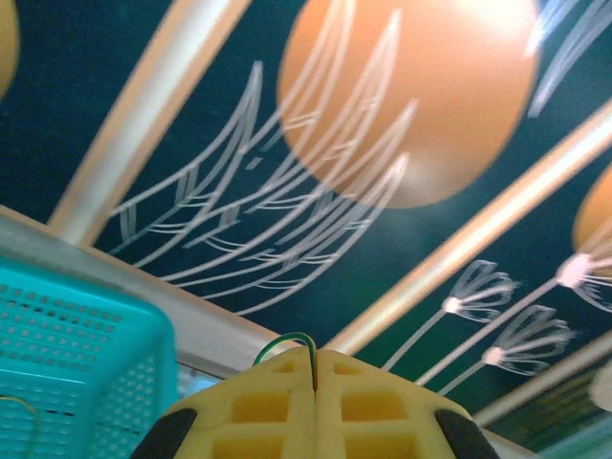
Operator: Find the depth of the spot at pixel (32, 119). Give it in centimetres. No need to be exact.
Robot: Maybe 31 cm.
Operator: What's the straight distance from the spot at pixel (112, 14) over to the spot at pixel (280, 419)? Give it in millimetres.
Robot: Approximately 310 mm.
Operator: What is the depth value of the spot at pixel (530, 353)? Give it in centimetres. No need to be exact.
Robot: 57 cm or so.
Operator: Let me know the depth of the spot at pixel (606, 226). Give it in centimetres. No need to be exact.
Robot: The spot at pixel (606, 226) sits about 44 cm away.
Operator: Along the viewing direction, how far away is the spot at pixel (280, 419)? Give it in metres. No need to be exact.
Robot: It's 0.07 m away.
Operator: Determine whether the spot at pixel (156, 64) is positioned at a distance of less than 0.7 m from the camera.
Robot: Yes.
